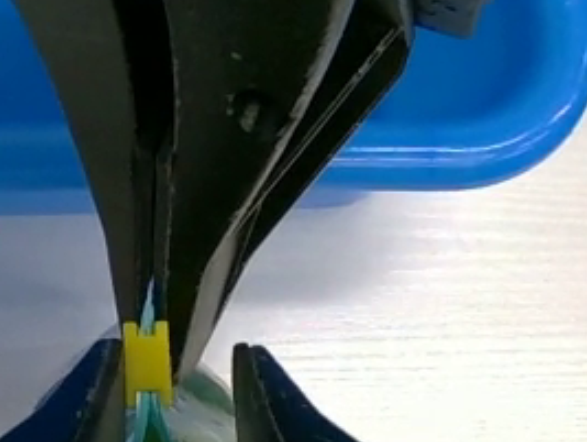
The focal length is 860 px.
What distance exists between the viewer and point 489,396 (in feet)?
1.08

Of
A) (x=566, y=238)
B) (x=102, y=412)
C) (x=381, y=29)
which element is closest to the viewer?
(x=102, y=412)

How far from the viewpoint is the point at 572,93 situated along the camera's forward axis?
9.01 inches

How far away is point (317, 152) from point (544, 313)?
0.20 meters

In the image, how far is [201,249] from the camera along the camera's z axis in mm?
135

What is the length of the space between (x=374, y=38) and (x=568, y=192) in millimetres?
231

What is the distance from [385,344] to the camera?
0.33 meters

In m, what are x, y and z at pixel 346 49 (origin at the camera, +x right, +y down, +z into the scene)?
(0.008, -0.028, 0.142)

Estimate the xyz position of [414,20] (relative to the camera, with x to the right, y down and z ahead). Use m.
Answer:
(0.021, -0.035, 0.156)

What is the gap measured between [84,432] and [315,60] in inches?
2.03

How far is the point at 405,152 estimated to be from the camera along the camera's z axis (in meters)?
0.22

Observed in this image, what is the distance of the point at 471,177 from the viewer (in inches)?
8.77

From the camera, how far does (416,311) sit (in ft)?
1.10

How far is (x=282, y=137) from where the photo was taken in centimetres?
11.3

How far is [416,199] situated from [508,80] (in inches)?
4.61

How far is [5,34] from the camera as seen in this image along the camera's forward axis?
13.65 inches

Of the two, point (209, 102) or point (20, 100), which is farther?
point (20, 100)

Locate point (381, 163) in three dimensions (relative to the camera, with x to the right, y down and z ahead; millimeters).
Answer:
(21, -14, 218)

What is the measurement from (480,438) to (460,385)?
2.0 centimetres

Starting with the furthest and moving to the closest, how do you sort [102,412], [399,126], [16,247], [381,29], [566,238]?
[566,238] → [16,247] → [399,126] → [381,29] → [102,412]

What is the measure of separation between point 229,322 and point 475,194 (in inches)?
4.38

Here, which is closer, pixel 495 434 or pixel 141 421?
pixel 141 421

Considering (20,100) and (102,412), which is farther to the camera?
(20,100)
